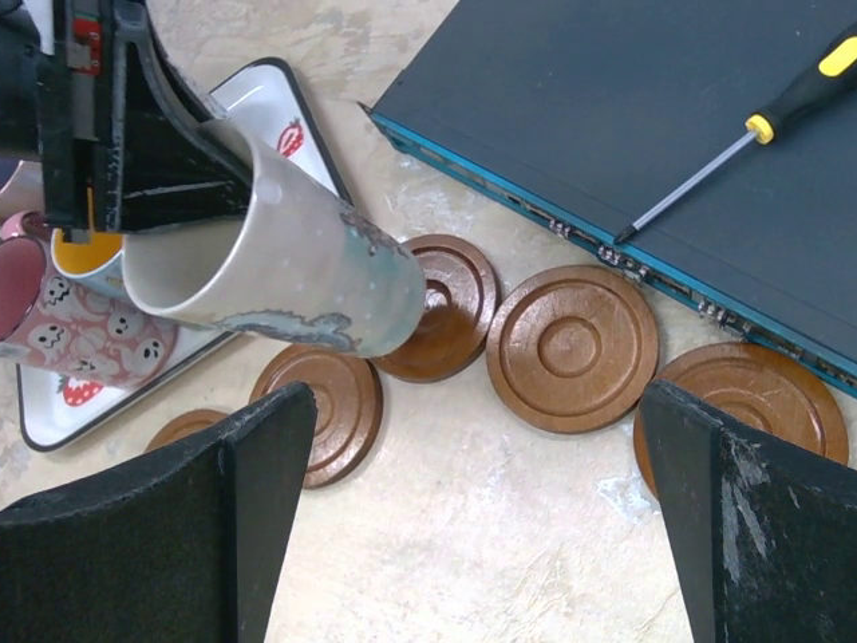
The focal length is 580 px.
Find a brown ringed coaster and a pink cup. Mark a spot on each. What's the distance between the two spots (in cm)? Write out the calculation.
Brown ringed coaster: pixel (573, 331), depth ≈ 37.3 cm
Pink cup: pixel (32, 320), depth ≈ 38.3 cm
Offset in the image plane ≈ 35.8 cm
Depth offset = 38.3 - 37.3 = 1.0 cm
Total distance = sqrt(offset in the image plane^2 + depth offset^2) = sqrt(35.8^2 + 1.0^2) = 35.8 cm
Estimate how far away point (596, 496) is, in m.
0.341
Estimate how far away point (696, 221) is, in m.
0.329
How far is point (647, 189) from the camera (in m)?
0.346
